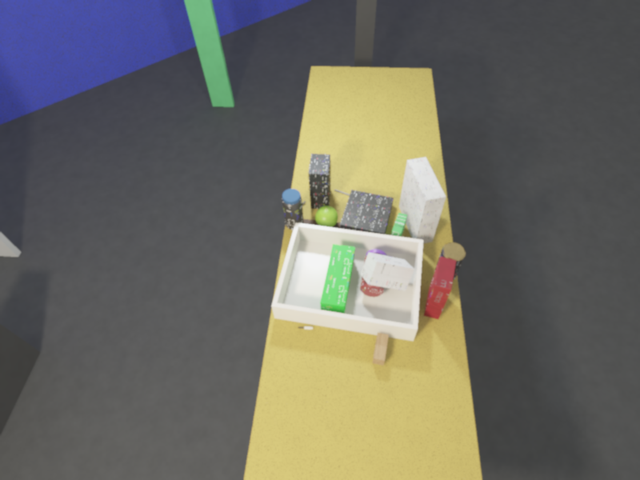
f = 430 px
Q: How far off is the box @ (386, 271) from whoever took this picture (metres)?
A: 1.22 m
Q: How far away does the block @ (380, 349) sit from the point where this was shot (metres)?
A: 1.16 m
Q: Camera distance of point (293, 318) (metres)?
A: 1.24 m
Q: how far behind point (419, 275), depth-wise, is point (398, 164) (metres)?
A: 0.38 m
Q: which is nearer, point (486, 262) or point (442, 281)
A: point (442, 281)
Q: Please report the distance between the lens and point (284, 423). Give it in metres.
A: 1.09 m
